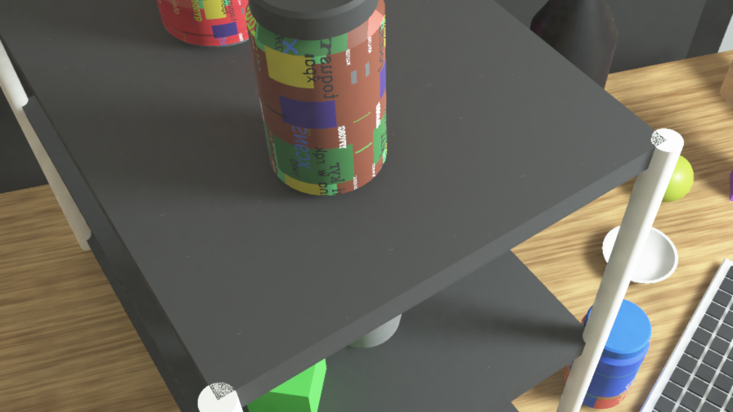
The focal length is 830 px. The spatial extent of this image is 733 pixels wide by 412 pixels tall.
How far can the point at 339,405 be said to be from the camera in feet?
1.950

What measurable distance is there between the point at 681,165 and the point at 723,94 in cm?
20.5

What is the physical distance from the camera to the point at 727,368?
84.1 cm

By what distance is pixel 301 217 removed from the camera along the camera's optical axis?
0.430 m

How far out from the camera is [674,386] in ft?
2.722

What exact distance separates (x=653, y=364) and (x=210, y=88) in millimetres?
587

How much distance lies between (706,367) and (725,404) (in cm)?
4.0

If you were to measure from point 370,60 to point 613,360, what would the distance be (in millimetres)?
489

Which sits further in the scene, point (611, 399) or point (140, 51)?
point (611, 399)

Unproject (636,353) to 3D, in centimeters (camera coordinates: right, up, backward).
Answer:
(24.4, -13.3, -75.2)

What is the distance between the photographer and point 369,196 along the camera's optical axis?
437 mm

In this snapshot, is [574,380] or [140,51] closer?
[140,51]

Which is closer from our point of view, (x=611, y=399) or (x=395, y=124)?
(x=395, y=124)

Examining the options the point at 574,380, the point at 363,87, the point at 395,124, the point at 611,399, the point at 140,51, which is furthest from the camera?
the point at 611,399

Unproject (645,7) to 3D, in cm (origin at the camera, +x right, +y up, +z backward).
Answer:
(43.1, 30.6, -128.6)

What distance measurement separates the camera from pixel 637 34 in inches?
52.24

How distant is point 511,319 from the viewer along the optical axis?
63.5 centimetres

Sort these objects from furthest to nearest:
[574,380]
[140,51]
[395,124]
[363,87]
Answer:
[574,380] > [140,51] > [395,124] > [363,87]

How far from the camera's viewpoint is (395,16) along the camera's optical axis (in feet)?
1.738

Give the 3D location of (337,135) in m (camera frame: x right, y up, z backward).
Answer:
(-0.014, 0.034, -0.397)

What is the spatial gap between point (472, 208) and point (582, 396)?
32.2cm

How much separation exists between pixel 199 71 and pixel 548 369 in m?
0.327

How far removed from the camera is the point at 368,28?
14.37 inches
